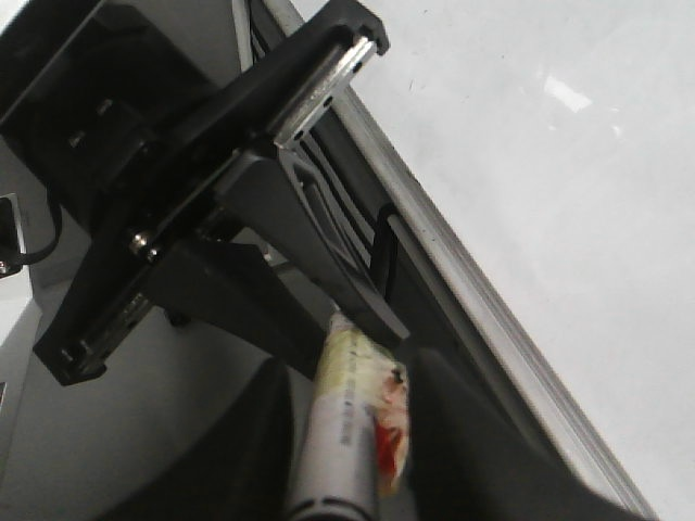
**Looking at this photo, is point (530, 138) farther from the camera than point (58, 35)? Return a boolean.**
True

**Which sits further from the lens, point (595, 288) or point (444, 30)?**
point (444, 30)

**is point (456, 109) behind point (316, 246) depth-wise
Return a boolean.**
True

